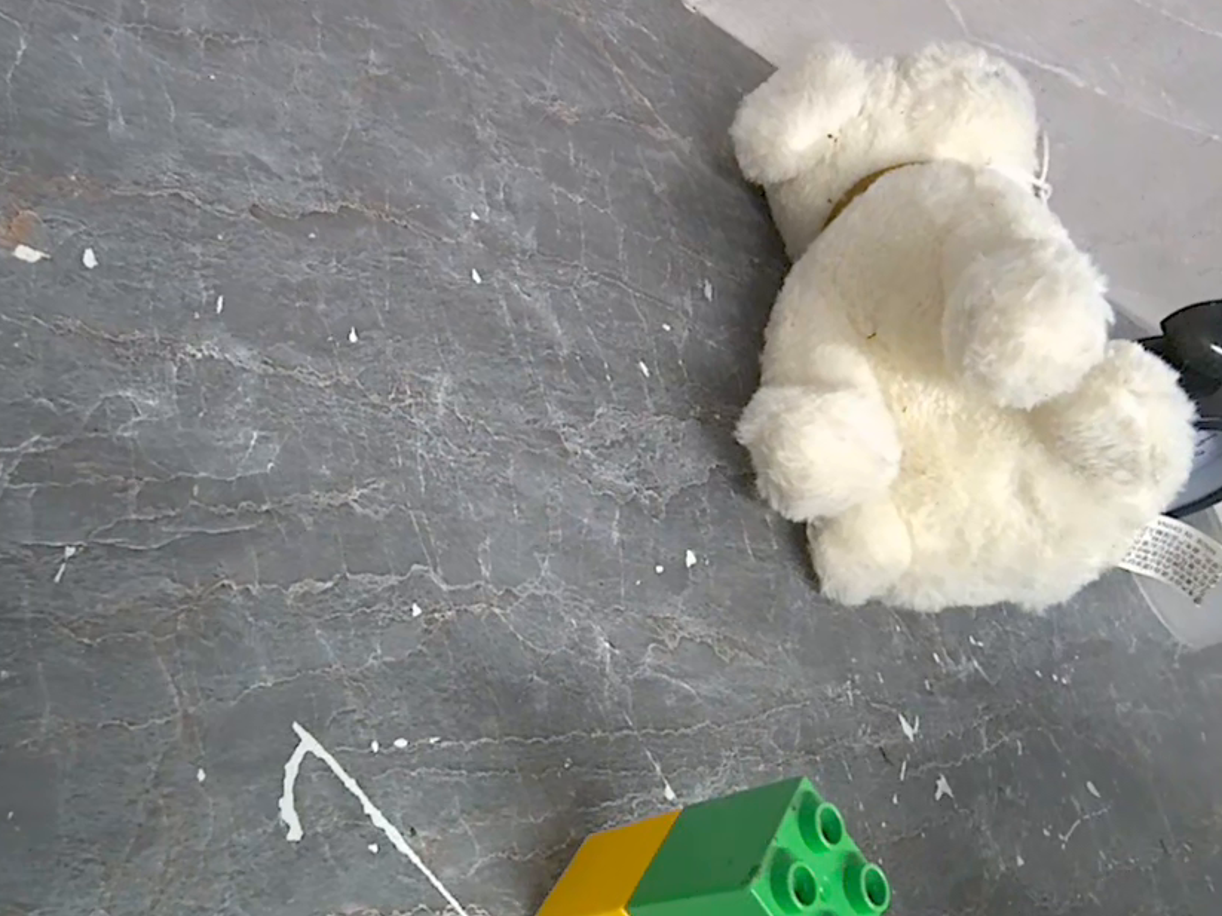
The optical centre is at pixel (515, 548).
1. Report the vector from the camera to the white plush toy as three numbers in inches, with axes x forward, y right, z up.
(13.8, 6.3, 1.0)
